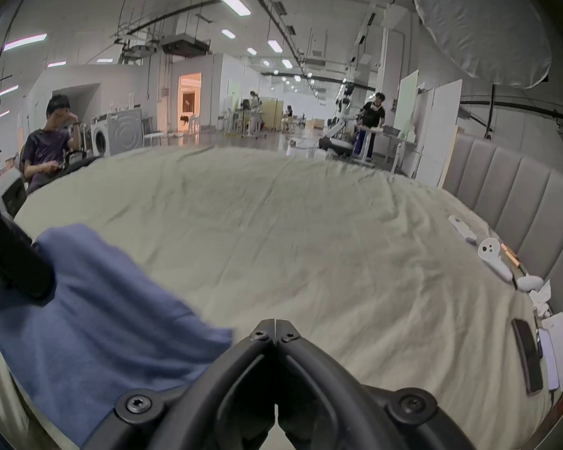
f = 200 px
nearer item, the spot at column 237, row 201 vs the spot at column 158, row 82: The spot at column 237, row 201
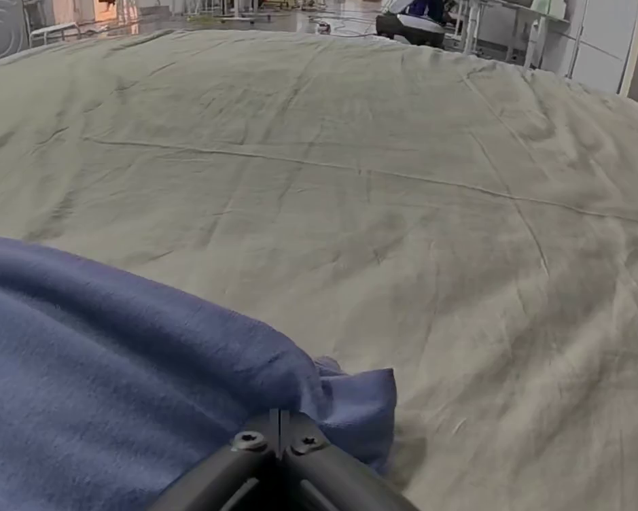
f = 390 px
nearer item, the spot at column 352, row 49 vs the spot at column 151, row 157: The spot at column 151, row 157
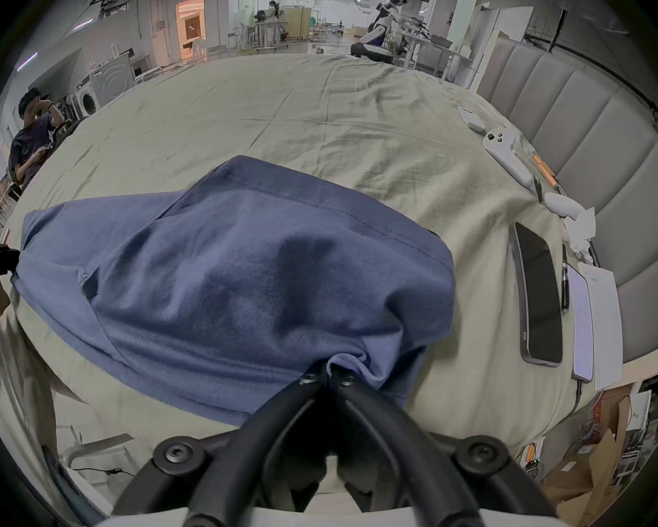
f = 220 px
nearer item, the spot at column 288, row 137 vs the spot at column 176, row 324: The spot at column 176, row 324
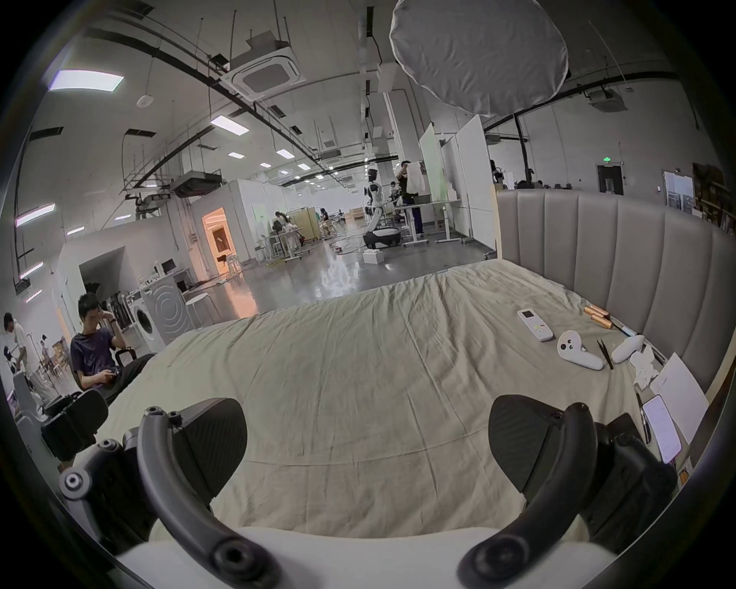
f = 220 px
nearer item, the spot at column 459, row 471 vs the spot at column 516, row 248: The spot at column 459, row 471
